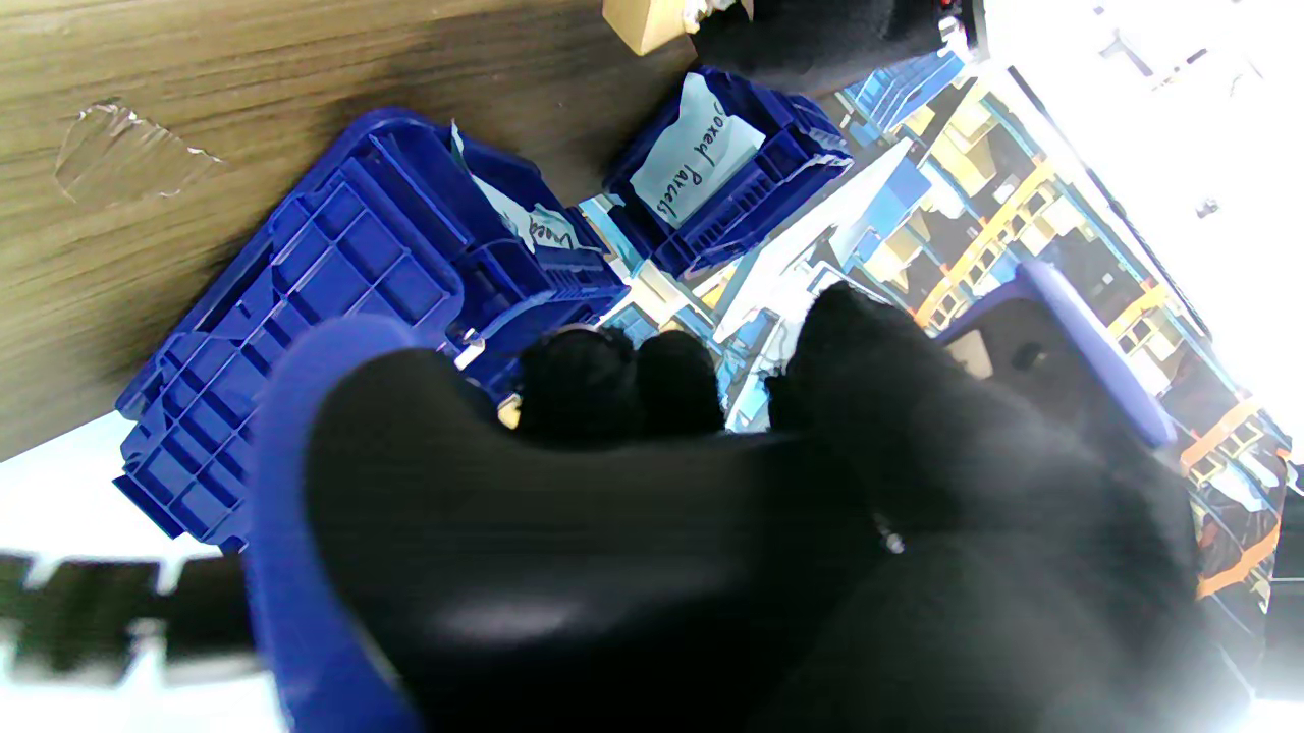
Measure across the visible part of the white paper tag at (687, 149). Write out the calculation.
True size ≈ 12.1 cm
Edges: (641, 198), (724, 111)
Size in the image = √((724 - 641)² + (198 - 111)²) = 120 px
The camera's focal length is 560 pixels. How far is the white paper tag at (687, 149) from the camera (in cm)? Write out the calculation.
Distance = focal length × true size / size in the image = 560 × 12.1 / 120 = 56.5 cm
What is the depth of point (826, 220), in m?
0.946
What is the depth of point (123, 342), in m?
0.332
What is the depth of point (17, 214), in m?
0.232
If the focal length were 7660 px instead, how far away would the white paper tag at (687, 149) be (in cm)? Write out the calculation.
Distance = focal length × true size / size in the image = 7660 × 12.1 / 120 = 772.4 cm
